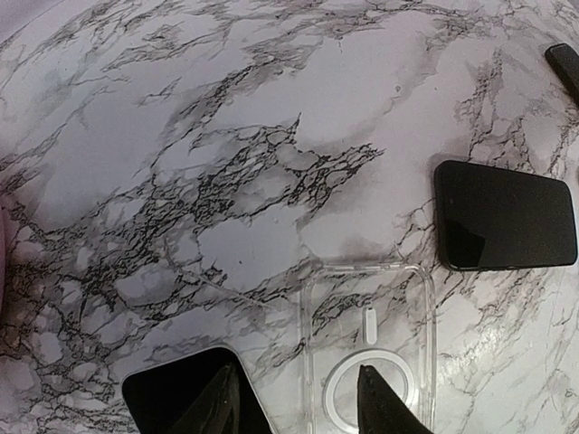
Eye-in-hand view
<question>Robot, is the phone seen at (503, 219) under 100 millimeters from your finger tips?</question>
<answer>No</answer>
